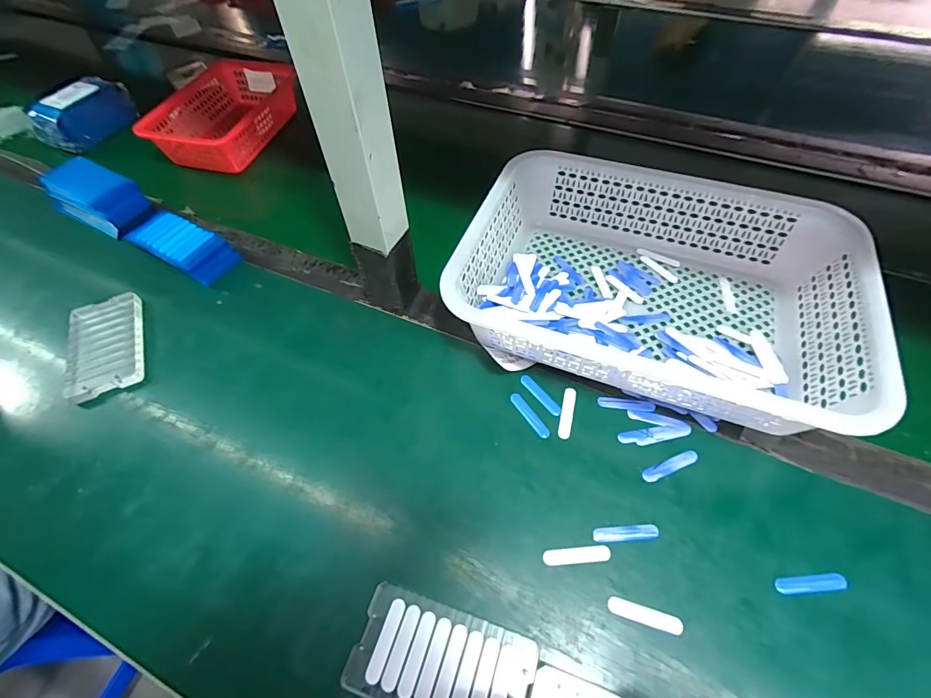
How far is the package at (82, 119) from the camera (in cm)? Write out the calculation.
Opposite edges: (37, 138), (127, 91)
Actual size ≈ 16.3 cm
Apparent size = sqrt((127 - 37)^2 + (138 - 91)^2) = 102 px
Focal length ≈ 430 px
Distance from the camera = focal length * actual size / apparent size = 430 * 16.3 / 102 = 68.7 cm
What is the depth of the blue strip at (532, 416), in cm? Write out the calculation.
Opposite edges: (511, 394), (548, 438)
Actual size ≈ 5.3 cm
Apparent size = sqrt((548 - 511)^2 + (438 - 394)^2) = 57 px
Distance from the camera = focal length * actual size / apparent size = 430 * 5.3 / 57 = 40.0 cm
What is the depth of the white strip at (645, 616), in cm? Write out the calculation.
Opposite edges: (607, 603), (683, 629)
Actual size ≈ 5.8 cm
Apparent size = sqrt((683 - 607)^2 + (629 - 603)^2) = 80 px
Distance from the camera = focal length * actual size / apparent size = 430 * 5.8 / 80 = 31.2 cm
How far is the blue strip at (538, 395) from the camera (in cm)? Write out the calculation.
Opposite edges: (521, 376), (560, 415)
Actual size ≈ 5.2 cm
Apparent size = sqrt((560 - 521)^2 + (415 - 376)^2) = 55 px
Distance from the camera = focal length * actual size / apparent size = 430 * 5.2 / 55 = 40.7 cm
